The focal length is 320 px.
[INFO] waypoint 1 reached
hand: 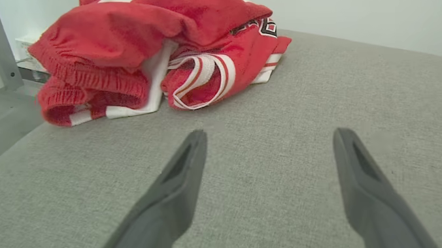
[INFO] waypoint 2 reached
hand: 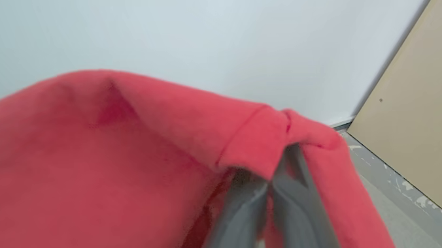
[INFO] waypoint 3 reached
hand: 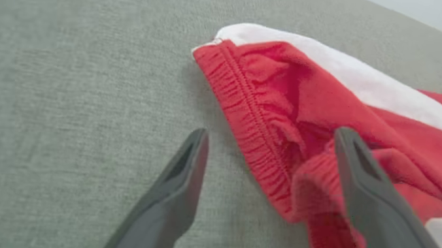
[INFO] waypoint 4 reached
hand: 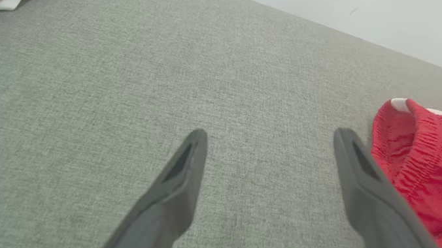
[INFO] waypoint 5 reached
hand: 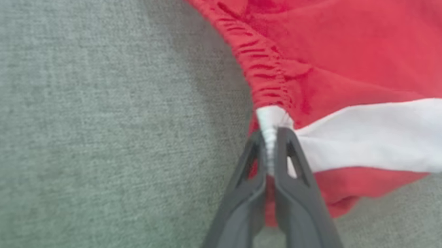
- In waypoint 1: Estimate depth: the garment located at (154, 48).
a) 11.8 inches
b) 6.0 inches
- a
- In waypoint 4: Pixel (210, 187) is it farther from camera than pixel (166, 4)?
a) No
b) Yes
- a
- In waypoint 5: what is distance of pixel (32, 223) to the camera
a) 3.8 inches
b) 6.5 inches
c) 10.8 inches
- a
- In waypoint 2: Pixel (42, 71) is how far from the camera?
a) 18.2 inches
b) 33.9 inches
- a
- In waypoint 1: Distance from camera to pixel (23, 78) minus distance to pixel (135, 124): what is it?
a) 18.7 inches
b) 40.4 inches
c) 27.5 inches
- c
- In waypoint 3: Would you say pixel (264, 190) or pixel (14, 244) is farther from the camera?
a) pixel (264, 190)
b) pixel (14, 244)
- a
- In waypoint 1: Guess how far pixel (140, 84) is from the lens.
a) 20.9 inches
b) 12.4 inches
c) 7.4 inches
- b
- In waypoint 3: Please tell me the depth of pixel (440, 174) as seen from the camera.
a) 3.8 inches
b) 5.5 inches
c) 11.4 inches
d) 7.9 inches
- b
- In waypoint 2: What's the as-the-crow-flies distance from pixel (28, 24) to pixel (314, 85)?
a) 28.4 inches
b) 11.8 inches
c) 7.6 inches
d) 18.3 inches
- a
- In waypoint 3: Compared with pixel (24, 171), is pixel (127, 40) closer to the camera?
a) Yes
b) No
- b
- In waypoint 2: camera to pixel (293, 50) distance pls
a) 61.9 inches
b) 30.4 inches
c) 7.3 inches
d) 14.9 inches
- b
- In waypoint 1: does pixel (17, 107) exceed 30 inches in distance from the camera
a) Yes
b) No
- a
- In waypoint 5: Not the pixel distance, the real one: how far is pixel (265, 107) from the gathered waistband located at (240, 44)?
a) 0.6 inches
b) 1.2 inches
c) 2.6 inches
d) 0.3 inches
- b
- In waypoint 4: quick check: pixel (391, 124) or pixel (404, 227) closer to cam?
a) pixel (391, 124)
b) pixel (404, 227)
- b
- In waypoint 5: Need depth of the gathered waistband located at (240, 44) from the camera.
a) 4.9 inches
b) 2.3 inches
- a
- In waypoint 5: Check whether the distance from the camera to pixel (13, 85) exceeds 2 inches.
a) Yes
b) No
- a
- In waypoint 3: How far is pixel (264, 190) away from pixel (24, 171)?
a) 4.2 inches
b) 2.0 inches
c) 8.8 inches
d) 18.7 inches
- a
